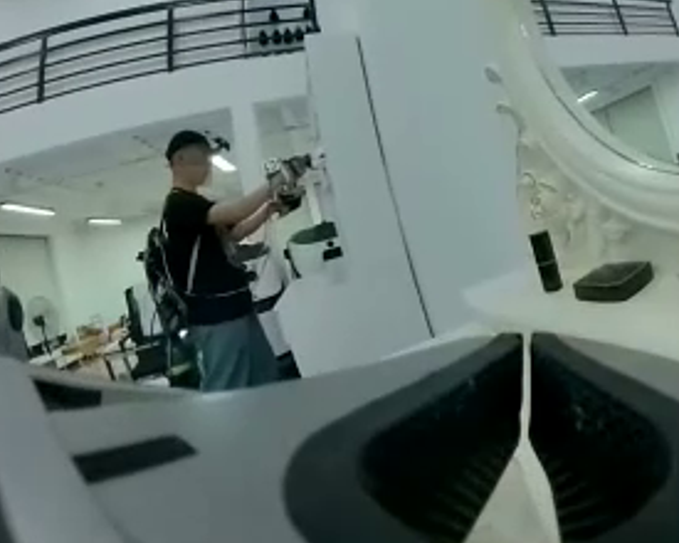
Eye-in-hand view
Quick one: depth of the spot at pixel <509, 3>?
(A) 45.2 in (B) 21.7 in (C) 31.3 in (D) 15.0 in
(D)
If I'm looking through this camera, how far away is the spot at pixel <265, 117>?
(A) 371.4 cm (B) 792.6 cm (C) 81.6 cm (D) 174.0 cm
(A)
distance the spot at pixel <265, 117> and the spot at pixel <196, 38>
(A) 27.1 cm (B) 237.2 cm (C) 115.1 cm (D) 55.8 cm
(C)
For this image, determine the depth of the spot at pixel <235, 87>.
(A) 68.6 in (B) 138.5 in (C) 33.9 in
(B)
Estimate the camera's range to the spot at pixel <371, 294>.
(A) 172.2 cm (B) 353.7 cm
(A)
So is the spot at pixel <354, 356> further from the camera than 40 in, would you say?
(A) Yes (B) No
(A)
